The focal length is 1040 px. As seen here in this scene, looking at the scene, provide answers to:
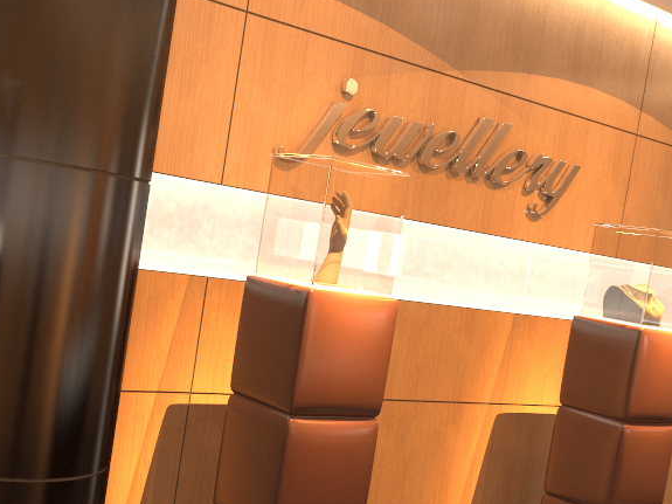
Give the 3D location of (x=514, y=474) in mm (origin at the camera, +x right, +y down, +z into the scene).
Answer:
(1029, 1278, 5880)

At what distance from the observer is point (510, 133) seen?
18.3ft

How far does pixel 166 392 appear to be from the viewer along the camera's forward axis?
14.7ft

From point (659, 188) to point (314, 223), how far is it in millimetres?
3246

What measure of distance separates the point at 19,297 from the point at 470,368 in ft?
10.8

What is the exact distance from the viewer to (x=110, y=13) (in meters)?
2.76

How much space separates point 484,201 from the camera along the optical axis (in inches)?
217

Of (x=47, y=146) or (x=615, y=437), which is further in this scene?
(x=615, y=437)

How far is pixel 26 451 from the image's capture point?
2.74 metres

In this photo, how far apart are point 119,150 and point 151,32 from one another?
337mm

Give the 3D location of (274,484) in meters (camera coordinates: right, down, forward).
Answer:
(-0.24, 0.88, 3.90)

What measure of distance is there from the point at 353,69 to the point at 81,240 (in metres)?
2.40

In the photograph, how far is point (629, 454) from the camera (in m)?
5.17

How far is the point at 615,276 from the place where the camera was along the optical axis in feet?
17.5

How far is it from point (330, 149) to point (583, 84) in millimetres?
1814

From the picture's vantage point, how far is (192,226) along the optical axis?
446cm

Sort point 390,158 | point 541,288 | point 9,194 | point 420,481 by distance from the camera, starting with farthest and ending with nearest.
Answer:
1. point 541,288
2. point 420,481
3. point 390,158
4. point 9,194

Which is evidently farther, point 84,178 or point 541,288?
point 541,288

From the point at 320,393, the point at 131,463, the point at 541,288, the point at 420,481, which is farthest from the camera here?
the point at 541,288

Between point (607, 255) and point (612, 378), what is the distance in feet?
2.13

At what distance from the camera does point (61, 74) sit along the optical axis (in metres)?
2.71

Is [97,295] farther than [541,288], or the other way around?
[541,288]

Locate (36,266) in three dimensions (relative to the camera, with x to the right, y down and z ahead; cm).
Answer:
(-78, 4, 272)
